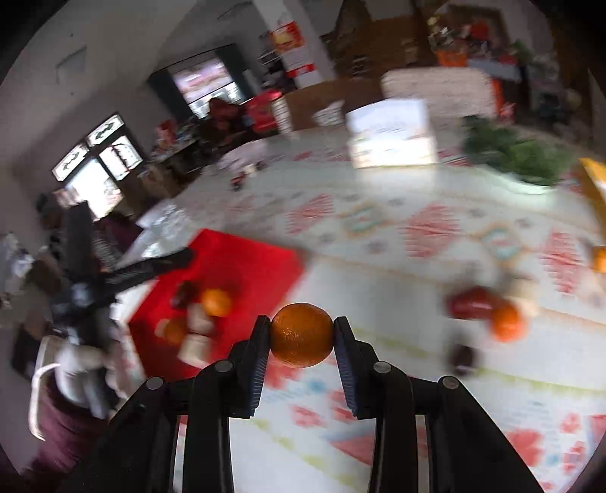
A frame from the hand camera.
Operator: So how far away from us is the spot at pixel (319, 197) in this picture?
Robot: 37.8 centimetres
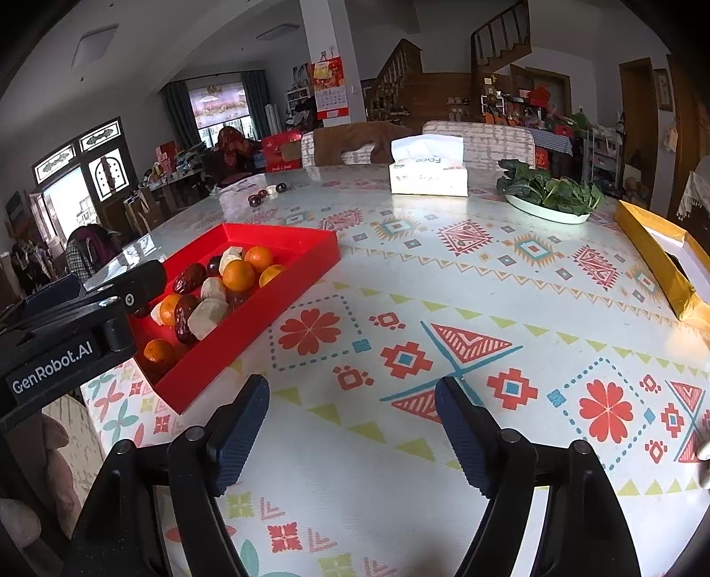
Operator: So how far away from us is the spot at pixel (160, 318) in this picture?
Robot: 24.1 centimetres
